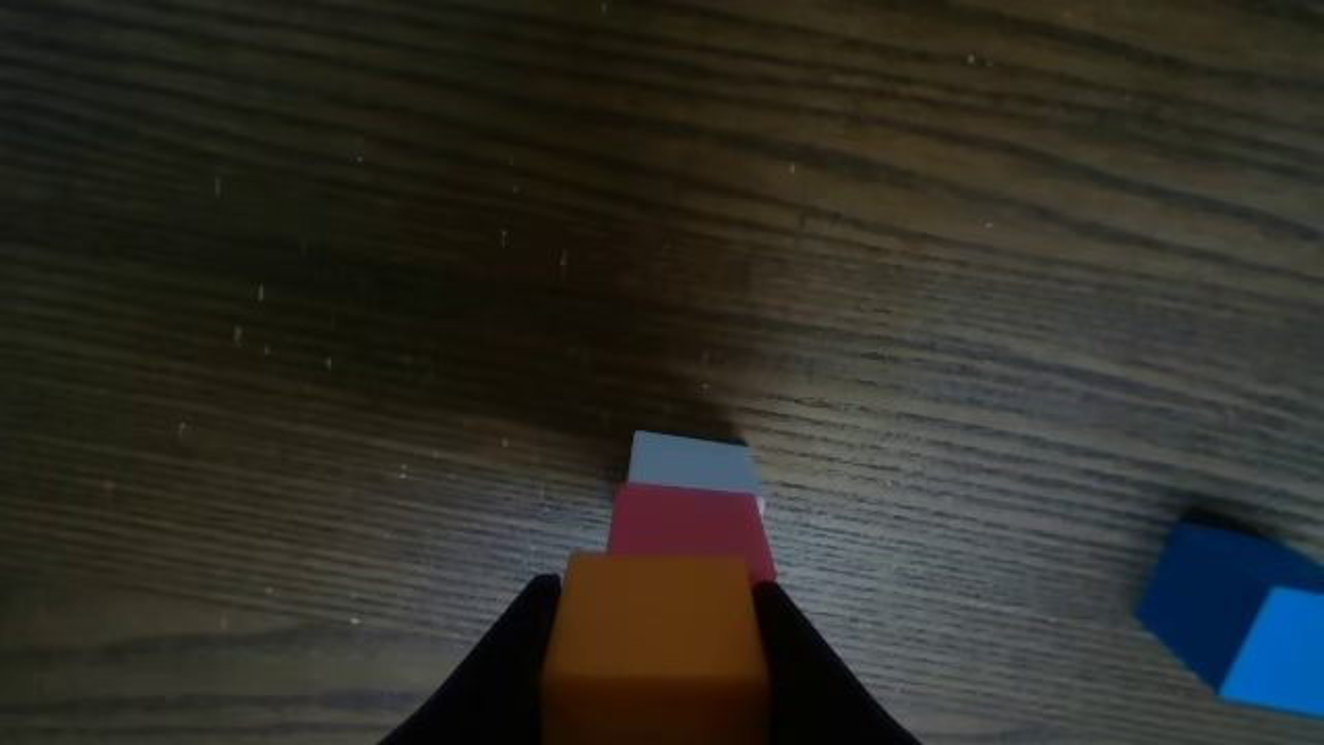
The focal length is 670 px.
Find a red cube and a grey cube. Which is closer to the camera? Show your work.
Red cube: pixel (691, 520), depth ≈ 11.3 cm
Grey cube: pixel (698, 462), depth ≈ 13.8 cm
Comparison: 11.3 < 13.8
Closer: red cube
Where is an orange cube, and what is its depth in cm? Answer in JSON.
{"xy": [650, 644], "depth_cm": 7.9}
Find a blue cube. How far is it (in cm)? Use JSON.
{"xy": [1246, 603], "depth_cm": 13.0}
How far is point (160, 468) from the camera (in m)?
0.154
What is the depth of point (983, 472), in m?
0.149
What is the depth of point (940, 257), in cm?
13.7
